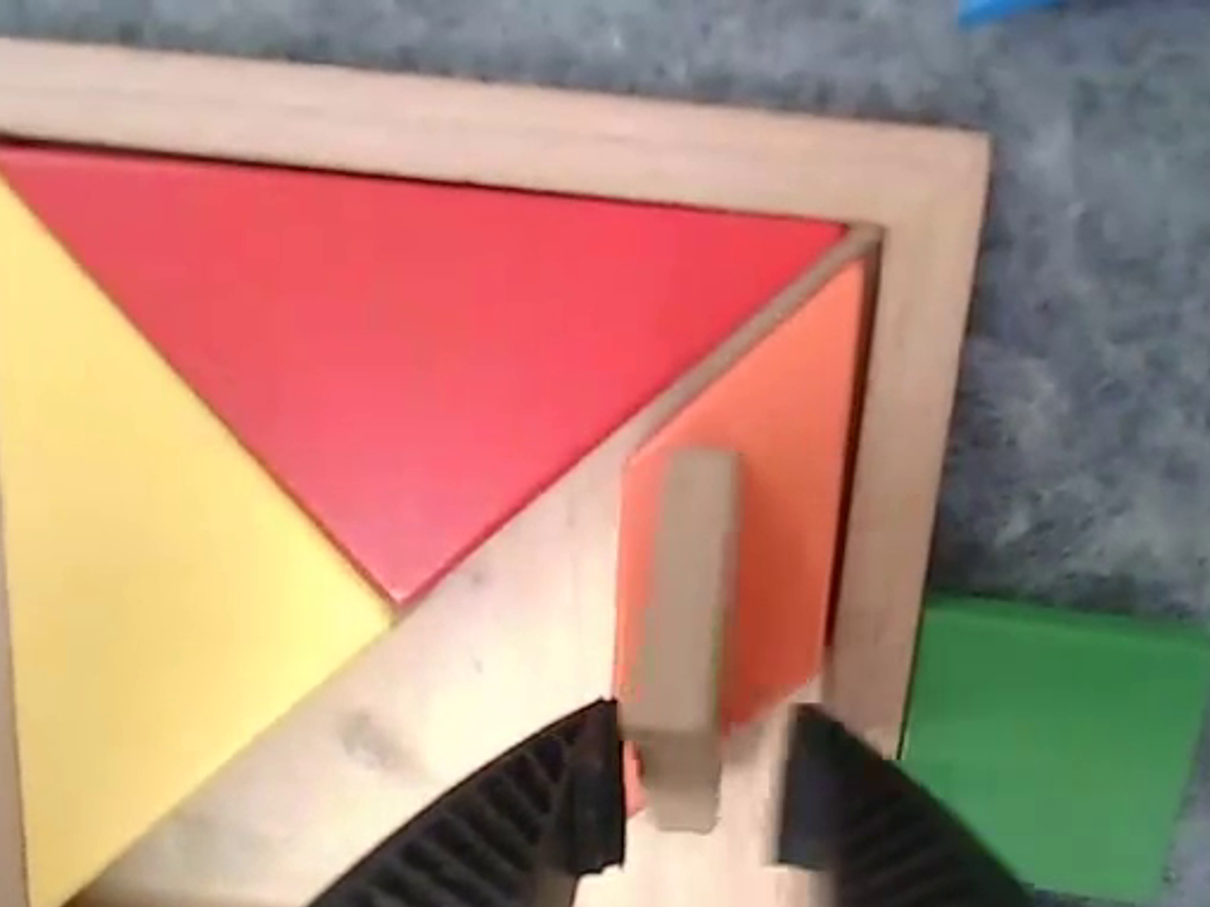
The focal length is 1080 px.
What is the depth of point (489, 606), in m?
0.139
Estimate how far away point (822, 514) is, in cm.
12.4
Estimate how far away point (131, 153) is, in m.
0.122
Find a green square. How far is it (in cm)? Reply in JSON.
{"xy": [1061, 744], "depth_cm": 12.9}
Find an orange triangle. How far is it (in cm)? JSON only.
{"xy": [788, 454], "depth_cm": 12.3}
